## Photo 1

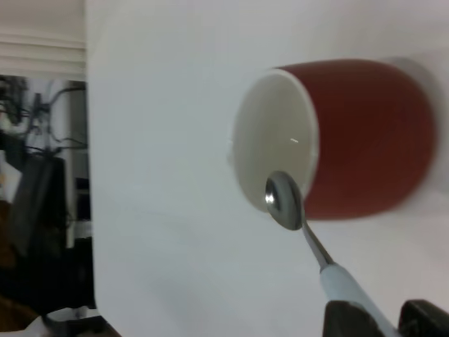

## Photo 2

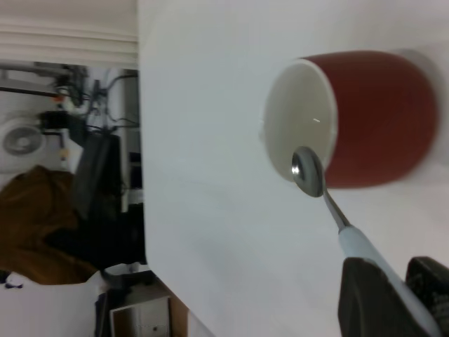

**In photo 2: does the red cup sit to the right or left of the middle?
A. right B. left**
A

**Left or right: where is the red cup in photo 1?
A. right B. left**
A

